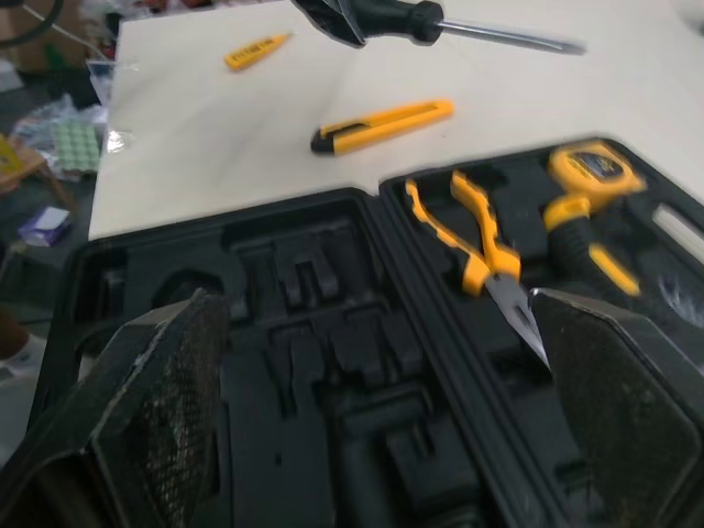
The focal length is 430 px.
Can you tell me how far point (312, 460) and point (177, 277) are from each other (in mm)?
138

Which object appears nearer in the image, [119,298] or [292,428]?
[292,428]

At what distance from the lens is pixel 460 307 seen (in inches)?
8.74

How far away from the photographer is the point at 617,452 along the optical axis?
0.067 m

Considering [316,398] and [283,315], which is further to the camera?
[283,315]

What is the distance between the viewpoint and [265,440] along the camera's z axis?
18.6 cm

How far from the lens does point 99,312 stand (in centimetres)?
24.6

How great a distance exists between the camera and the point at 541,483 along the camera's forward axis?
16.4cm

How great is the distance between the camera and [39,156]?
1.372 meters

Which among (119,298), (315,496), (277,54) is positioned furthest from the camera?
(277,54)

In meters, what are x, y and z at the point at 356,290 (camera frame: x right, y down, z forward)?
(0.002, 0.015, 0.239)

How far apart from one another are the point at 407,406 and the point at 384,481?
1.34 inches

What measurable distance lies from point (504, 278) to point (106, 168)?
0.337 meters

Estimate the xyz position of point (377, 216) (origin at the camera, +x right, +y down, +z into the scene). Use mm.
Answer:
(16, -30, 269)

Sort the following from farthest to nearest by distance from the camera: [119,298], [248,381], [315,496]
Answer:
1. [119,298]
2. [248,381]
3. [315,496]

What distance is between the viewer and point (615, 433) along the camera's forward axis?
0.068m

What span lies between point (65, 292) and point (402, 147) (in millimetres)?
263

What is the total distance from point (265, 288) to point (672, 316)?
21.2 centimetres

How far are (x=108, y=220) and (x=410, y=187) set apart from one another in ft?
0.737

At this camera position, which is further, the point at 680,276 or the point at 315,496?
the point at 680,276

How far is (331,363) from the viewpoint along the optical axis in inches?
8.36

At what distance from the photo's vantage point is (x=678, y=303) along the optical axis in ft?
0.709

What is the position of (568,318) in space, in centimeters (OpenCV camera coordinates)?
(4.2, 1.1, 8.3)
